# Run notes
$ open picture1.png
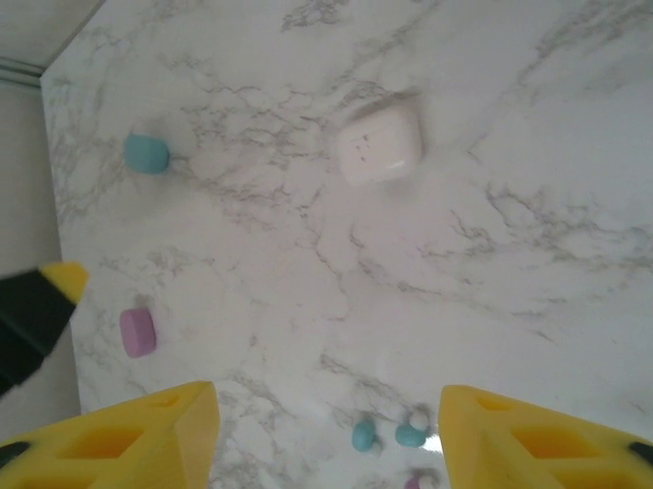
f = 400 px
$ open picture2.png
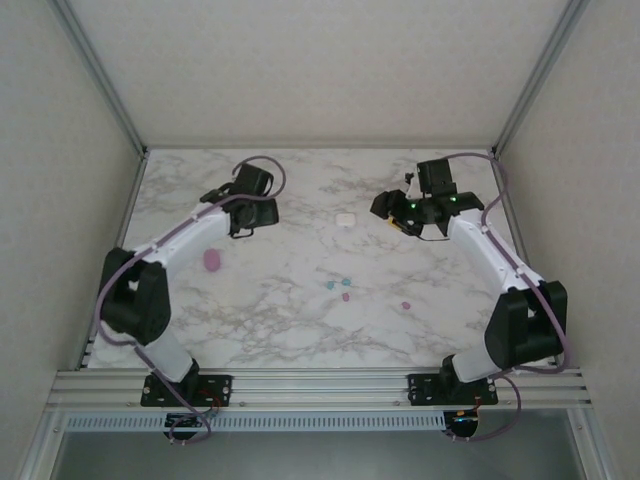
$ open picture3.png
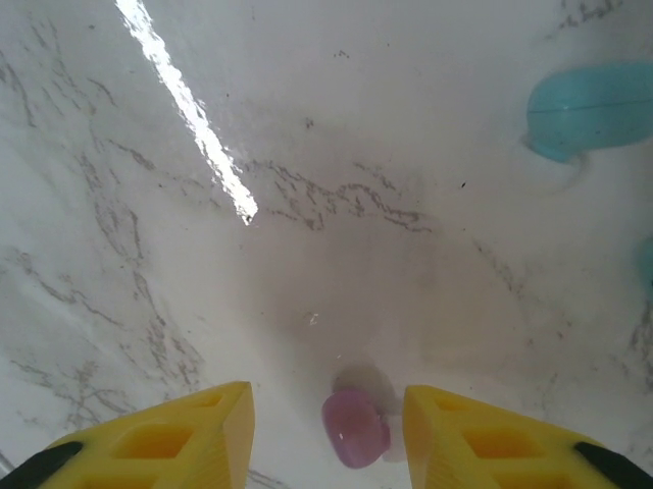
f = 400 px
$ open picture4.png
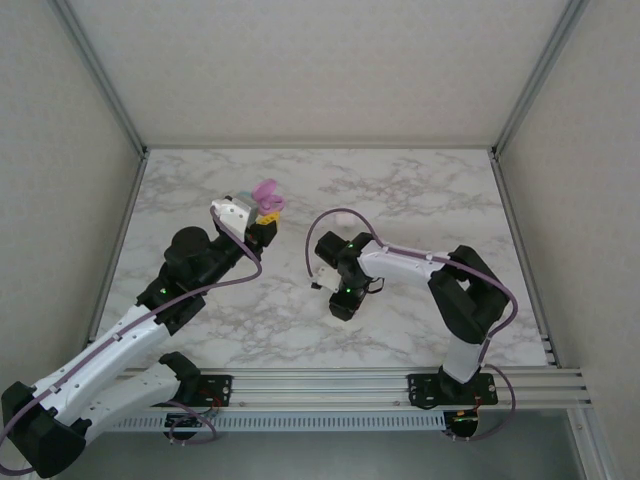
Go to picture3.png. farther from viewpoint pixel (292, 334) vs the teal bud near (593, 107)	Pixel (292, 334)
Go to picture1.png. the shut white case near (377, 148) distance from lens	10.0 in
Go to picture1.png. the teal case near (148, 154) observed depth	16.6 in
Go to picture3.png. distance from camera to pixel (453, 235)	3.5 in
